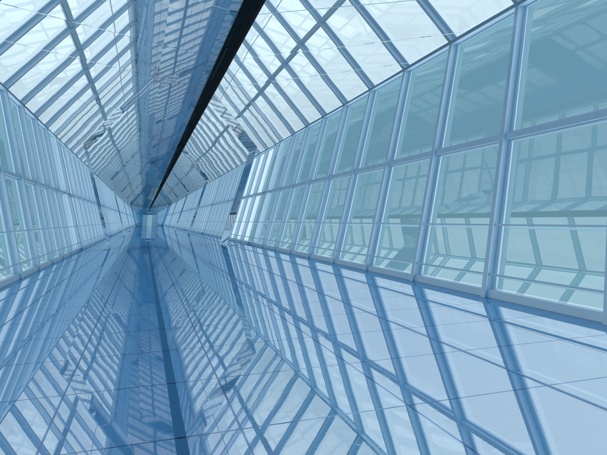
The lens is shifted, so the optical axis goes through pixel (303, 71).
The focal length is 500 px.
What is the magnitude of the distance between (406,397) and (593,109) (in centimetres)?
5240

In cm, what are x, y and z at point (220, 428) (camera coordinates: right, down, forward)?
(-45, 195, 274)

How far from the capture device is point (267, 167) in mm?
23113

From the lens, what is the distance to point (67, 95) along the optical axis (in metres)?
12.6

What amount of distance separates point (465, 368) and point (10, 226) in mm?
10144

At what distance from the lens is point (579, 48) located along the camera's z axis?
49662 mm

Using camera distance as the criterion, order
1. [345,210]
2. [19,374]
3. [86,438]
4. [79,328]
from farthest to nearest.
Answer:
[345,210]
[79,328]
[19,374]
[86,438]

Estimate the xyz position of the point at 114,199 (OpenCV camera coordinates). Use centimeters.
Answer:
(-1441, 983, 3831)

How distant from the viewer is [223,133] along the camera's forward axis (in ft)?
53.5

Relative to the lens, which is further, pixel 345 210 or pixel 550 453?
pixel 345 210

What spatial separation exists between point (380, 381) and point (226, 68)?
599cm

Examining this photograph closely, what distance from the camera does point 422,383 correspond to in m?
3.39

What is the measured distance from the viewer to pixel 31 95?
43.7ft

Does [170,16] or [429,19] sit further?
[429,19]

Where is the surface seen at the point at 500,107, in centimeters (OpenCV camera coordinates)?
(1756, 324, 4472)

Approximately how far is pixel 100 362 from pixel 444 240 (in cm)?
3572

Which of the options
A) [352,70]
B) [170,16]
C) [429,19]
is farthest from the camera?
[352,70]

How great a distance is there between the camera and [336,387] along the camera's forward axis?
3.36m

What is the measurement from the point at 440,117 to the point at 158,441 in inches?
312

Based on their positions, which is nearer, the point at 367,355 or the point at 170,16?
the point at 367,355

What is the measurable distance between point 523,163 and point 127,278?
40577mm

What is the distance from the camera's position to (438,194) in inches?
1468

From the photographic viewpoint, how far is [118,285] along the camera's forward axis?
29.4ft
